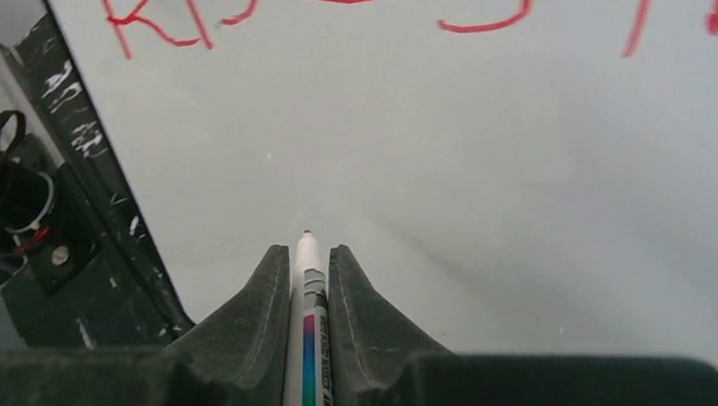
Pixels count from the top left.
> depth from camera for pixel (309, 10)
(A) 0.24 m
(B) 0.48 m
A
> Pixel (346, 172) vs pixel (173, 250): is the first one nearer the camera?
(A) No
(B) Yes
B
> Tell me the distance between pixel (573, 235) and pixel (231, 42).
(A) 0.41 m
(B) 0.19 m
B
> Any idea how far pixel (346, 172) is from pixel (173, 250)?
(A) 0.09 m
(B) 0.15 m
B
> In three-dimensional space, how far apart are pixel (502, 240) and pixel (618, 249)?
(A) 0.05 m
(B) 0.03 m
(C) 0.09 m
A
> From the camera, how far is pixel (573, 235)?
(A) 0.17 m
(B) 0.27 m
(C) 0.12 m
B
